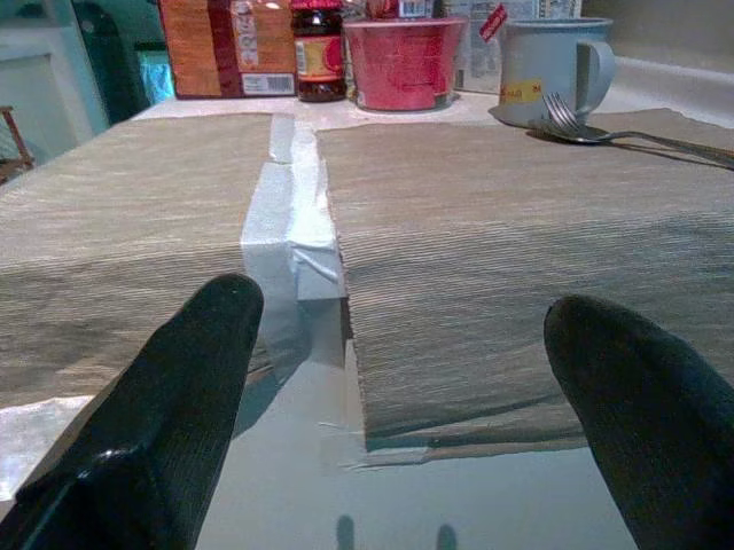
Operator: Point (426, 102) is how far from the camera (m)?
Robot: 0.474 meters
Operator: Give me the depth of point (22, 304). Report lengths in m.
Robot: 0.216 meters
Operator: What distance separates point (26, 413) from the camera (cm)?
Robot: 24.1 centimeters
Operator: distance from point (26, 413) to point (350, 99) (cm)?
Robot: 45.9 centimeters
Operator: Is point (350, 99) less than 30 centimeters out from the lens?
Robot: no
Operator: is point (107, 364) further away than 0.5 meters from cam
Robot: no
